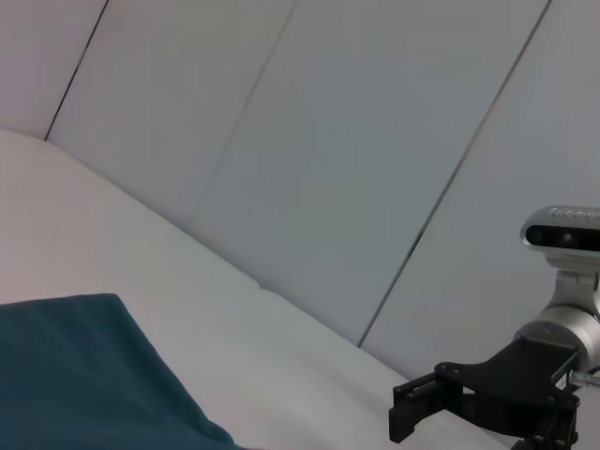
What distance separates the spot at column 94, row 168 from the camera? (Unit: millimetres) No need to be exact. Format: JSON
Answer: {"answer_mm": 1169}
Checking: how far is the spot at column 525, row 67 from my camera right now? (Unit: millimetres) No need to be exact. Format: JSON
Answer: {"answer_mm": 850}
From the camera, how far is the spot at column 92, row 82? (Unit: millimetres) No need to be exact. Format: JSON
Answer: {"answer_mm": 1184}
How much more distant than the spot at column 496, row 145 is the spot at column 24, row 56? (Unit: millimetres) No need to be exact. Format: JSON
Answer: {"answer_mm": 225}
